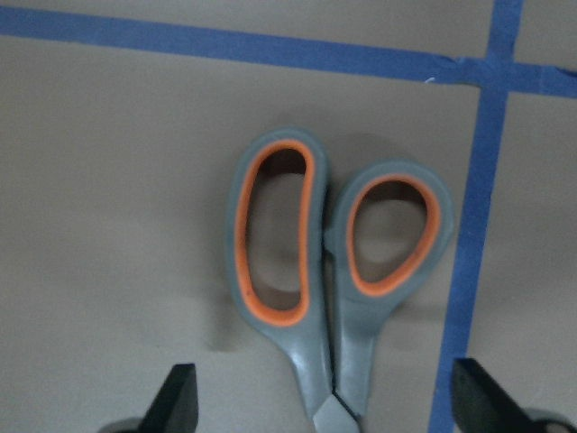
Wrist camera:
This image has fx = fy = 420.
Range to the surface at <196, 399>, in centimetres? 14.4 centimetres
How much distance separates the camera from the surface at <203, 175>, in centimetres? 15.3 centimetres
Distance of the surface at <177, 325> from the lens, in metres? 0.160 metres
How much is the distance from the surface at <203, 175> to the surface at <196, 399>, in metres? 0.079 metres
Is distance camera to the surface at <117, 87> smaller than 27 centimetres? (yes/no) yes
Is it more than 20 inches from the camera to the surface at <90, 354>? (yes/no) no
